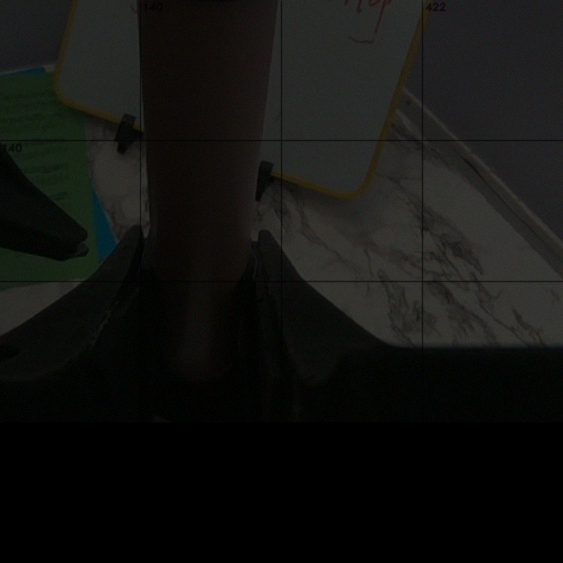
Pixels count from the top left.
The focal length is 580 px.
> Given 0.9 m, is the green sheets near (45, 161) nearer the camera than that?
Yep
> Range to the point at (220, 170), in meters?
Depth: 0.089 m.
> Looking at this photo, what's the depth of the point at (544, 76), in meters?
Around 0.579 m.
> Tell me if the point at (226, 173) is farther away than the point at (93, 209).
Nope
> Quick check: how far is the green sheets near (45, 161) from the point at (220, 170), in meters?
The distance is about 0.529 m.
